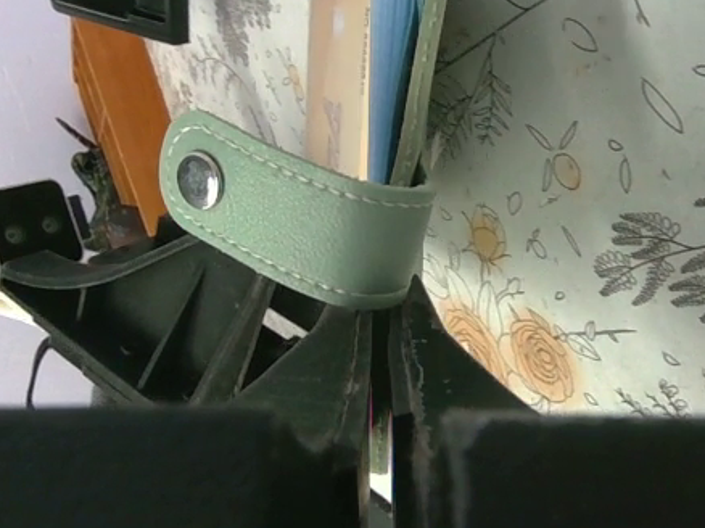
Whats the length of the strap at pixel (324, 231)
1.8 inches.
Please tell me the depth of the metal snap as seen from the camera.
4.4 inches.
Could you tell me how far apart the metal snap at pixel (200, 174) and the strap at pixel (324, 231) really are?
0.9 inches.
